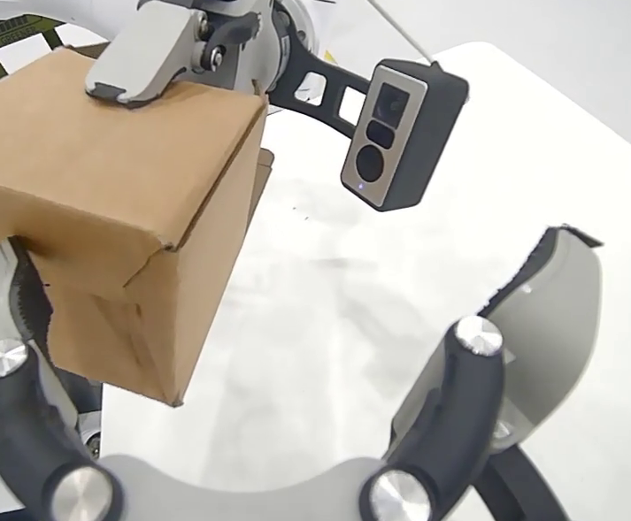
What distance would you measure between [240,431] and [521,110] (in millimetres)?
477

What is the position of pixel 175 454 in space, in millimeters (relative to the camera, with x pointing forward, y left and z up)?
(374, 124, -169)

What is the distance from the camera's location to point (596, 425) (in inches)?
13.04

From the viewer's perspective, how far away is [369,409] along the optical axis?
368mm

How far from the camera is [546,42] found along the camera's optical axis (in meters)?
1.54

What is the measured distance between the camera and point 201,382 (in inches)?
16.02

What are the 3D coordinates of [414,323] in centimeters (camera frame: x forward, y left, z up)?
(40.1, -8.4, -5.5)

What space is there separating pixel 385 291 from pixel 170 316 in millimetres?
327

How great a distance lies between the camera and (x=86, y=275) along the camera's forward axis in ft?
0.34

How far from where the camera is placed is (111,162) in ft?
0.33

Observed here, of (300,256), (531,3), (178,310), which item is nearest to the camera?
(178,310)

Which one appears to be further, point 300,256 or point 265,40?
point 300,256

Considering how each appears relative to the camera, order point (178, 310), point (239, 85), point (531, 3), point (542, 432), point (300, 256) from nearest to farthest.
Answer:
point (178, 310) < point (239, 85) < point (542, 432) < point (300, 256) < point (531, 3)

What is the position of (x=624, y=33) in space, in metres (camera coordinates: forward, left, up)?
(1.493, -1.093, 0.795)

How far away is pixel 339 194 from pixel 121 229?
0.42m

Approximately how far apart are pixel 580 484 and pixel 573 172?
0.955 feet

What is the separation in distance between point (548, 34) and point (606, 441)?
5.564 ft

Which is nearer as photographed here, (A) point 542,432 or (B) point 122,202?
(B) point 122,202

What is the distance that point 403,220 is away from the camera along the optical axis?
466 mm

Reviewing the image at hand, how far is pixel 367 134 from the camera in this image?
8.18 inches

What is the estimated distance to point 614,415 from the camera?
1.090ft

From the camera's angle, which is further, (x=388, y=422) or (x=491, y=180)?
(x=491, y=180)

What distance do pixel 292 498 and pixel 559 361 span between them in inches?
2.20
